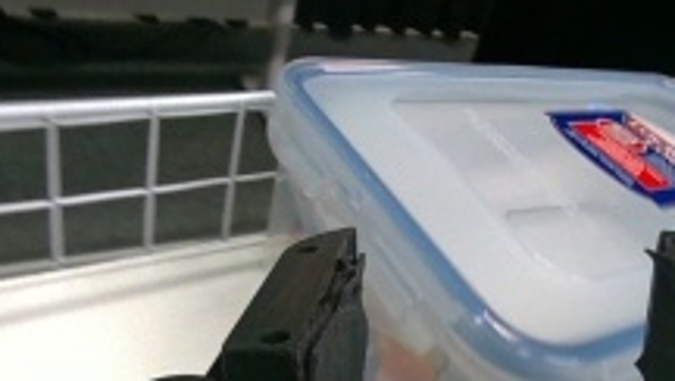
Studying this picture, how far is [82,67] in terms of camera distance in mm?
1818

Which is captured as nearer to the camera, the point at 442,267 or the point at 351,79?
the point at 442,267

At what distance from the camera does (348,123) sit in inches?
7.14

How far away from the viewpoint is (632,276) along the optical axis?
0.151 meters

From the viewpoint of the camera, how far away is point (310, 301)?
0.082m

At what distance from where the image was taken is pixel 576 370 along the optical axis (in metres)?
0.125

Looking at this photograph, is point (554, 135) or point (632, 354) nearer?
point (632, 354)

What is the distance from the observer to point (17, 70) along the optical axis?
5.995 ft

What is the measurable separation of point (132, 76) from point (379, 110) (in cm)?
170.5

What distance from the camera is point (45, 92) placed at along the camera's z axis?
70.90 inches

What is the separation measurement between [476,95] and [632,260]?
8.0cm

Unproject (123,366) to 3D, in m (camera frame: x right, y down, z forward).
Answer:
(-0.056, 0.047, 0.187)

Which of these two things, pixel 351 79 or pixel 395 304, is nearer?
pixel 395 304

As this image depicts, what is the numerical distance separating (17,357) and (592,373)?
0.143 m

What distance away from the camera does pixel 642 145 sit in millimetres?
212

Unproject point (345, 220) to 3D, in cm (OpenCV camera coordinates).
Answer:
(0.3, 0.7, 16.8)

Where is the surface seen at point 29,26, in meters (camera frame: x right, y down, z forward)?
(-0.725, -0.386, 1.812)

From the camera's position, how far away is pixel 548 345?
127 mm

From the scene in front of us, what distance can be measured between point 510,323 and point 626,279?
39mm

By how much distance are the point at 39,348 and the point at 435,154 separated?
115 mm
